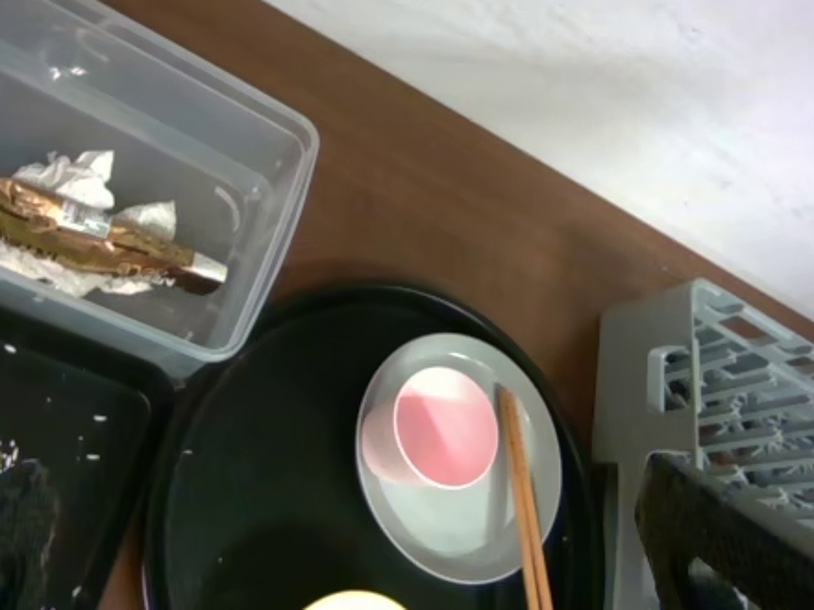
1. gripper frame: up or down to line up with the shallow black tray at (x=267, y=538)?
down
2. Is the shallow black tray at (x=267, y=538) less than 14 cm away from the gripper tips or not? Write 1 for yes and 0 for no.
0
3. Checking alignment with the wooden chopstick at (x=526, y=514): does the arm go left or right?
right
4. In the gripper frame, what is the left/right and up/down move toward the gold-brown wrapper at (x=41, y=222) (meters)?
left 0.19 m; down 0.06 m
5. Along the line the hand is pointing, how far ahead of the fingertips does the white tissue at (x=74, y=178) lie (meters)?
0.30 m
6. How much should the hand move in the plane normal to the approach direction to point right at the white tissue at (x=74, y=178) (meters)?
left 0.18 m; down 0.04 m
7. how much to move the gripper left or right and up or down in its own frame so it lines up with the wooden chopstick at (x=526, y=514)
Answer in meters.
right 0.13 m; down 0.30 m
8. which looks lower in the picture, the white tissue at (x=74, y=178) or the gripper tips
the gripper tips
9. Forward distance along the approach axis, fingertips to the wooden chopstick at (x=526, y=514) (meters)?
0.27 m
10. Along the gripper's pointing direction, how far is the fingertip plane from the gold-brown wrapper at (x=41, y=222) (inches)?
11 in
